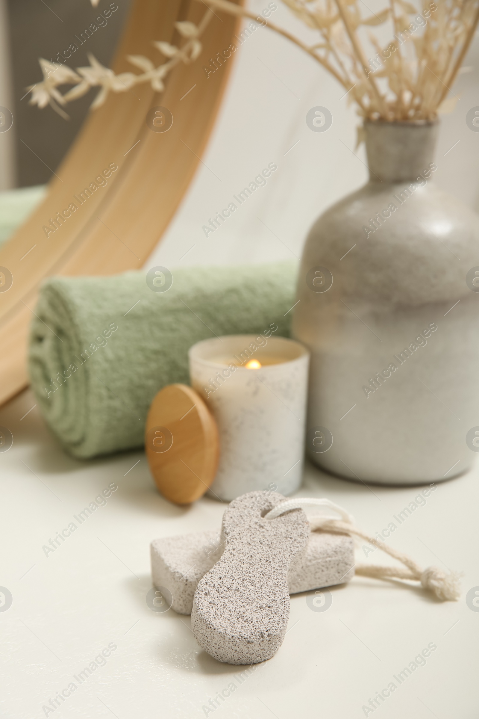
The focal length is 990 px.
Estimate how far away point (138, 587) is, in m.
0.499
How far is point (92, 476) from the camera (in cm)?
60.2
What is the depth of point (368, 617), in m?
0.474
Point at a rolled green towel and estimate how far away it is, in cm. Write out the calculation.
Location: (139, 342)
Opposite edges: (35, 396), (296, 264)
Size in the image = √((296 − 35)² + (396 − 264)²) = 292 px
Real size ≈ 18.0 cm
Distance = focal length × real size / size in the image = 990 × 18.0 / 292 = 61.0 cm
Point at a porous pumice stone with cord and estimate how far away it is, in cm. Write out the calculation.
Location: (209, 549)
Opposite edges: (151, 566), (353, 561)
Size in the image = √((353 − 151)² + (566 − 561)²) = 202 px
Real size ≈ 10.0 cm
Distance = focal length × real size / size in the image = 990 × 10.0 / 202 = 49.0 cm
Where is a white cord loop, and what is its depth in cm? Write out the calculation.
Location: (376, 572)
Opposite edges: (286, 500), (458, 596)
Size in the image = √((458 − 286)² + (596 − 500)²) = 197 px
Real size ≈ 9.9 cm
Distance = focal length × real size / size in the image = 990 × 9.9 / 197 = 49.8 cm
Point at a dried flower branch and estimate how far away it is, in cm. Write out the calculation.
Location: (108, 75)
Opposite edges: (29, 100), (200, 44)
Size in the image = √((200 − 29)² + (100 − 44)²) = 180 px
Real size ≈ 10.1 cm
Distance = focal length × real size / size in the image = 990 × 10.1 / 180 = 55.5 cm
